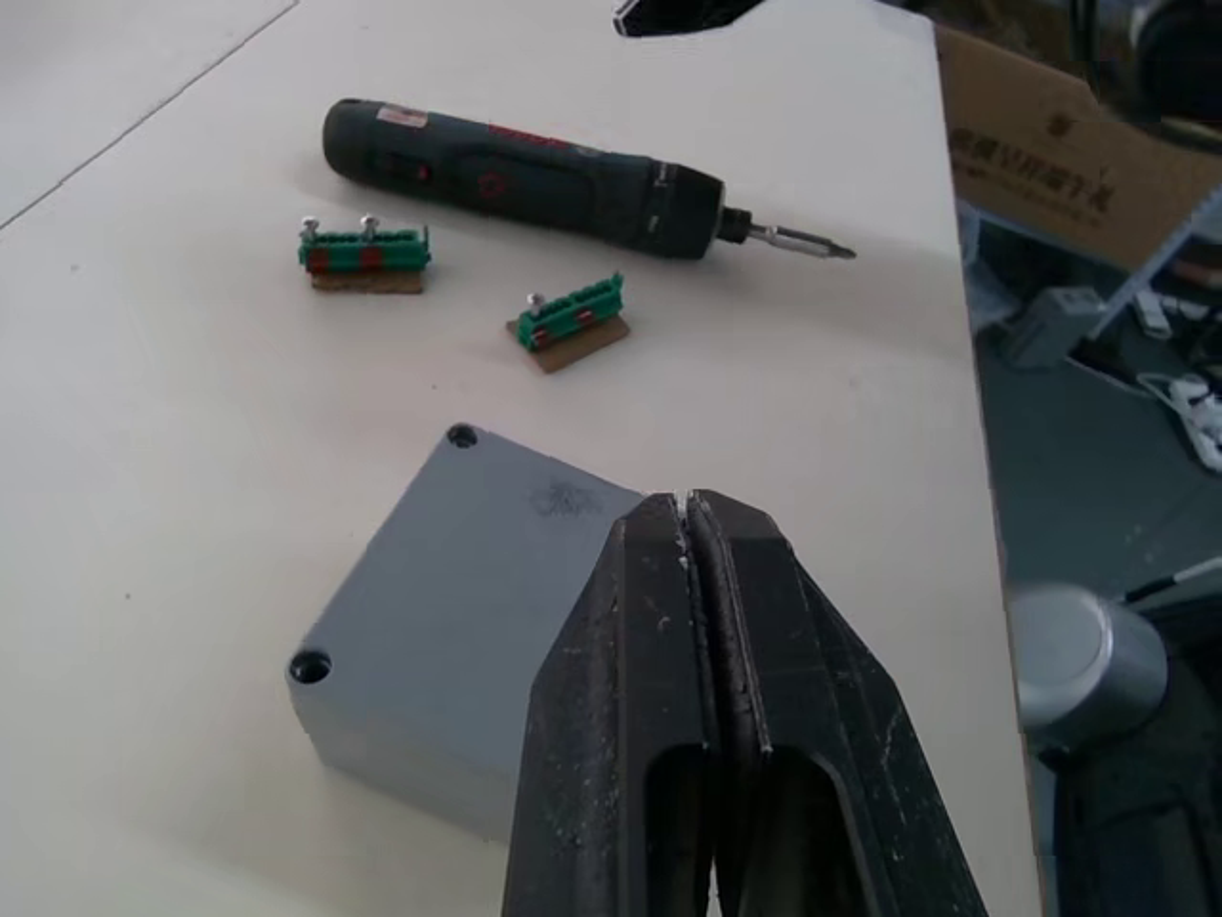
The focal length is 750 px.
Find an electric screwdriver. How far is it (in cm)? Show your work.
Location: (638, 201)
Edge pixels: (323, 127), (854, 254)
Size in pixels = sqrt((854 - 323)^2 + (254 - 127)^2) = 546 px
True size: about 23.9 cm
Depth = focal length * true size / size in pixels = 750 * 23.9 / 546 = 32.8 cm
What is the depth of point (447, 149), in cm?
30.6
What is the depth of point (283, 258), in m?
0.292
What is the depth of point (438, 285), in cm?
30.1
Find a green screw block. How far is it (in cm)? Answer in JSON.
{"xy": [587, 306], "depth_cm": 28.8}
